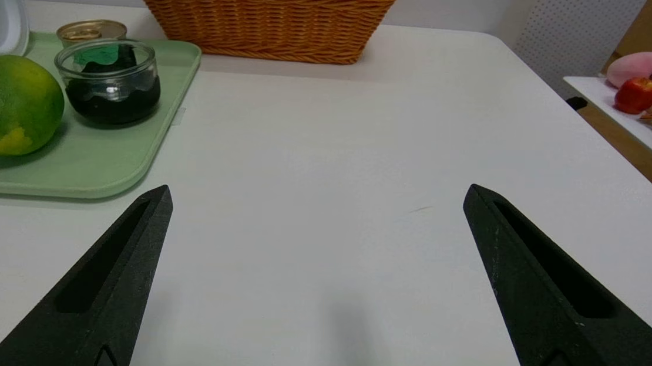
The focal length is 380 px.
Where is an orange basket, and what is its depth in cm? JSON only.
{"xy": [316, 31], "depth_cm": 41.5}
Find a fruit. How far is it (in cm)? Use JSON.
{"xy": [7, 98], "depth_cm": 25.0}
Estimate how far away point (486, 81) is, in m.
0.454
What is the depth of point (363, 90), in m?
0.411
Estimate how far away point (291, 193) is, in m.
0.274
